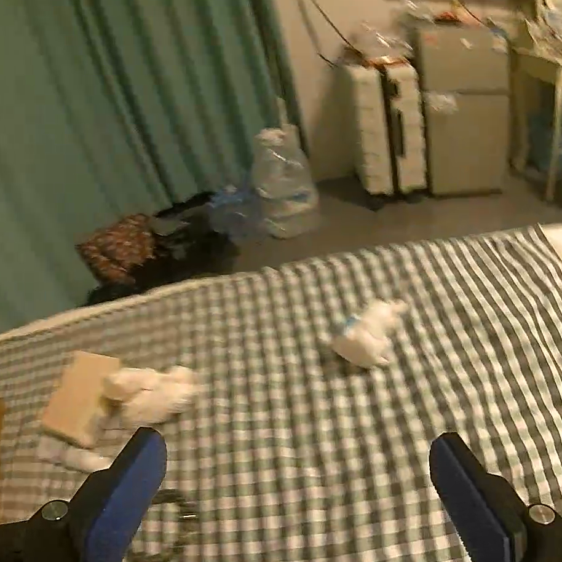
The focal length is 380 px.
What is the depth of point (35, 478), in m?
0.312
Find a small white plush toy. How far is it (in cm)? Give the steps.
Pixel: (362, 343)
Endpoints: (357, 364), (378, 300)
Size in pixels = sqrt((378 - 357)**2 + (364 - 300)**2) = 67 px
True size ~ 6.0 cm
Depth = focal length * true size / size in pixels = 380 * 6.0 / 67 = 34.0 cm
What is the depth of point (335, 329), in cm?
36.1
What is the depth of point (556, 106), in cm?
107.8
